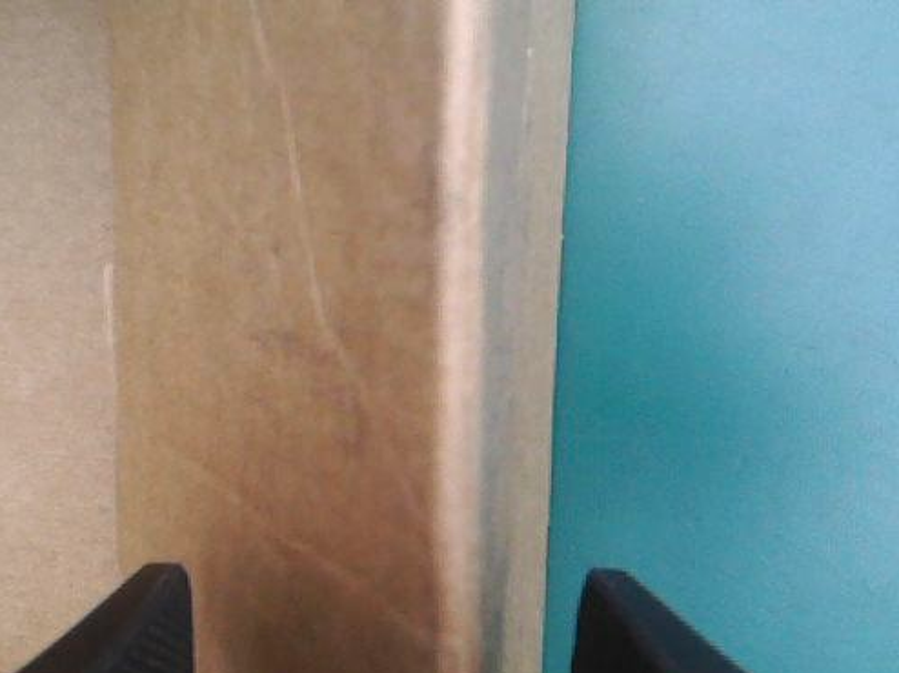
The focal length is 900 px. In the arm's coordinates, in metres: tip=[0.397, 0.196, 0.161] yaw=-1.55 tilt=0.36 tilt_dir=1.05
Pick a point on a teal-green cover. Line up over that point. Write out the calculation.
Teal-green cover: pixel (757, 437)
Where the gripper would land: (483, 488)
Offset right in the image ≈ 0.052 m
Offset up in the image ≈ 0.016 m
Image right, in the arm's axes = (cos(yaw), sin(yaw)) = (cos(-1.55), sin(-1.55)) = (0.021, -1.000)
Image up, in the arm's axes = (-sin(yaw), cos(yaw)) = (1.000, 0.021)
Move = offset right · image right + offset up · image up = 0.052 · (0.021, -1.000) + 0.016 · (1.000, 0.021) = (0.017, -0.052) m
Target = tip + move = (0.397, 0.196) + (0.017, -0.052) = (0.414, 0.144) m
Distance to move = √(0.017² + (-0.052)²) = 0.055 m
Lined up before the move (within 0.02 m)? 0.055 ≥ 0.02, so no
